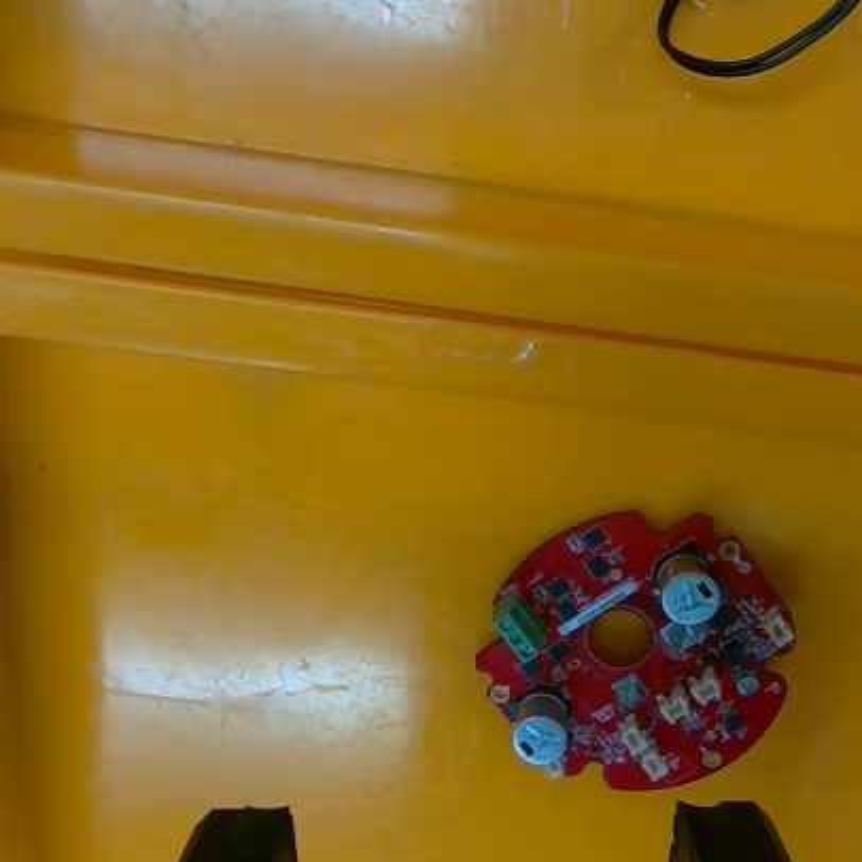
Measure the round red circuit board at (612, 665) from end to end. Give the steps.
Physical span ≈ 9.1 cm
Endpoints: (506, 719), (770, 587)
Apparent span = sqrt((770 - 506)^2 + (719 - 587)^2) = 295 px
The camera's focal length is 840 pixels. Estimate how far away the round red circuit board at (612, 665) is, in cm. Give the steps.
Distance = focal length * physical span / apparent span = 840 * 9.1 / 295 = 25.9 cm
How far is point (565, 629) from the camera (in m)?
0.25
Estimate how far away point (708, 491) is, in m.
0.24
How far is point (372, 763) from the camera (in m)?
0.28
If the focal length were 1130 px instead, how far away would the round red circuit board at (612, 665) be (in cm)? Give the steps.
Distance = focal length * physical span / apparent span = 1130 * 9.1 / 295 = 34.9 cm
